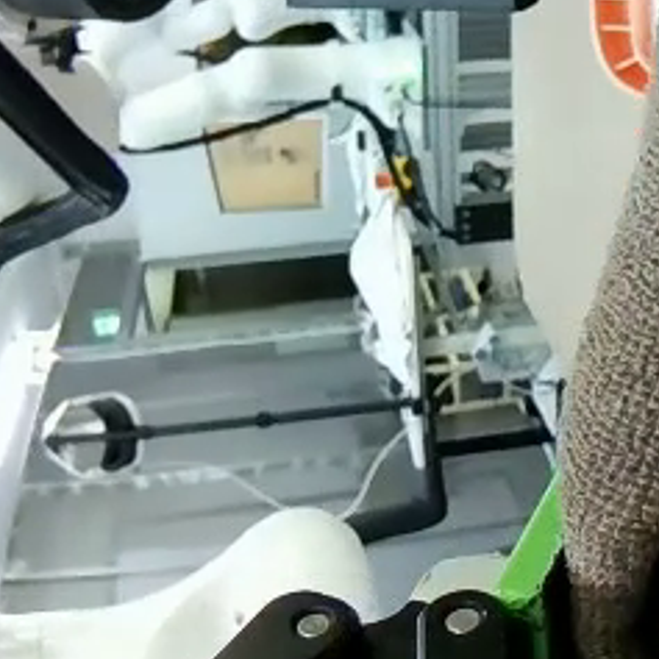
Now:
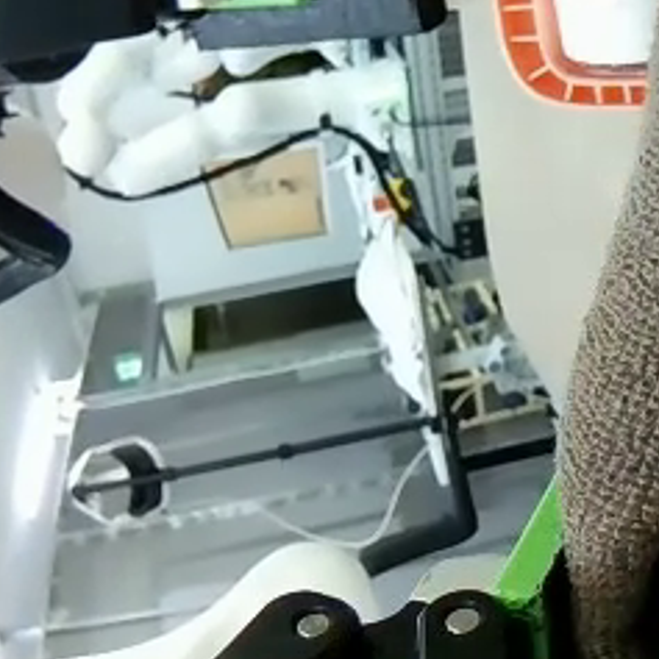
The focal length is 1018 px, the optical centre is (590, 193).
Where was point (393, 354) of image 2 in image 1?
[380, 332]
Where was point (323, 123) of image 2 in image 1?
[334, 95]
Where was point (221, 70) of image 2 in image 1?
[232, 34]
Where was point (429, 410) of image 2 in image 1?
[412, 391]
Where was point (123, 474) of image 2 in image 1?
[100, 427]
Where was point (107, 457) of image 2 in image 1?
[84, 409]
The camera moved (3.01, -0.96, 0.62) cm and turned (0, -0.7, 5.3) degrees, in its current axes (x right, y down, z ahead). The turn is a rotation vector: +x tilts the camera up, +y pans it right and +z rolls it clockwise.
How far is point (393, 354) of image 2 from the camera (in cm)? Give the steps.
In image 1: (380, 332)
Lens distortion: small
With the camera's turn undone = (380, 332) rotated by (0, 0.7, -5.3) degrees = (407, 350)
Parallax in x = 407 - 393 = 14 px
Pixels from centre = 407 - 590 = -183 px
Depth = (focal length * move right - pixels from centre * move ahead) / parallax = (1018 * 3.01 - (-183) * 0.62) / 14 = (3064.18 - (-113.46)) / 14 = 3177.64 / 14 = 227.0 cm
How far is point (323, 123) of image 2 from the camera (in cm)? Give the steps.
In image 1: (334, 95)
Lens distortion: too large to triangulate
Estimated depth: about 203.9 cm
